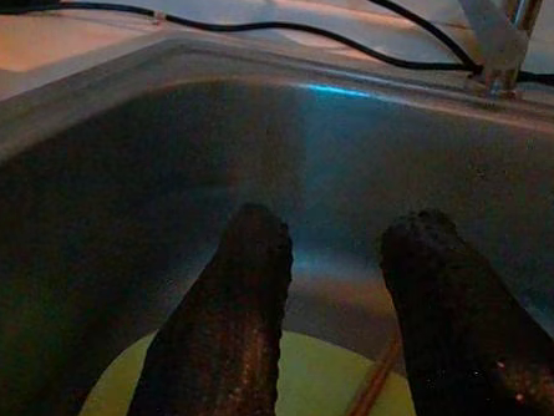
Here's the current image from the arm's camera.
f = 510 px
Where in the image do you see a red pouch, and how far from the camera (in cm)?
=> No red pouch in this image
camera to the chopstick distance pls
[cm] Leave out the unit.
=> 30.8
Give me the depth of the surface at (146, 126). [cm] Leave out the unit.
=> 31.4
